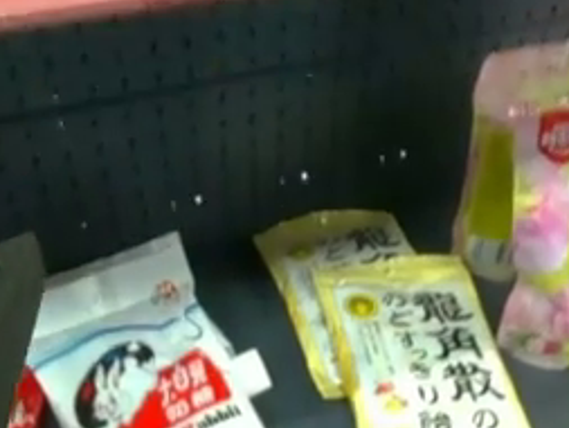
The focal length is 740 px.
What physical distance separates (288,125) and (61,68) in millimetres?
189

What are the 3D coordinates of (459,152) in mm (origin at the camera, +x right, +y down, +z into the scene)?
(166, -56, 712)

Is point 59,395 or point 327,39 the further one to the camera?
point 327,39

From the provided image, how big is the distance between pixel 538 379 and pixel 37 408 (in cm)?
37.5

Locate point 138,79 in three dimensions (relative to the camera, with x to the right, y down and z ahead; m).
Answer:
(-0.107, -0.096, 0.553)

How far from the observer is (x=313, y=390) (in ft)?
1.803

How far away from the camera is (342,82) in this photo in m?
0.620

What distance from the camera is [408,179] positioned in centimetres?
71.0

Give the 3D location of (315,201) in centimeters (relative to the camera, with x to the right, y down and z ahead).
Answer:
(2.9, -0.9, 68.5)

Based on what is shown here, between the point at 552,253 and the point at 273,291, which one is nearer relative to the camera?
the point at 552,253

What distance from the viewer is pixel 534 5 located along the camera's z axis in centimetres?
64.7

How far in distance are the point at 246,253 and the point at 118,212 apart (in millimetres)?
120

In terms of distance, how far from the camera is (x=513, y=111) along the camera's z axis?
0.516m

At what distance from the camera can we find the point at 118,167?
58.7 cm

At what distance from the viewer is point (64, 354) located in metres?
0.512

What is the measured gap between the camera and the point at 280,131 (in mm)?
625

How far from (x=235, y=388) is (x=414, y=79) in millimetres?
308

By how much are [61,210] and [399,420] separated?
30.9cm

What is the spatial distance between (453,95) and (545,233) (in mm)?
199

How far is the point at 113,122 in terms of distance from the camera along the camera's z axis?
1.850 ft

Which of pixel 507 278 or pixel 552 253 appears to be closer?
pixel 552 253
